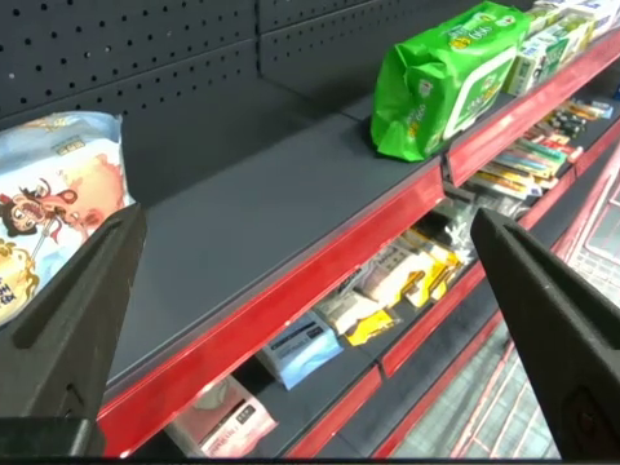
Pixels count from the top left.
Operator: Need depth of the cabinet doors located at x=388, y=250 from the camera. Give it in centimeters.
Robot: I don't see any cabinet doors in this image.
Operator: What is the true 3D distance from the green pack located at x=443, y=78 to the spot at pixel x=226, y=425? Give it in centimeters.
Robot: approx 53.6 centimeters
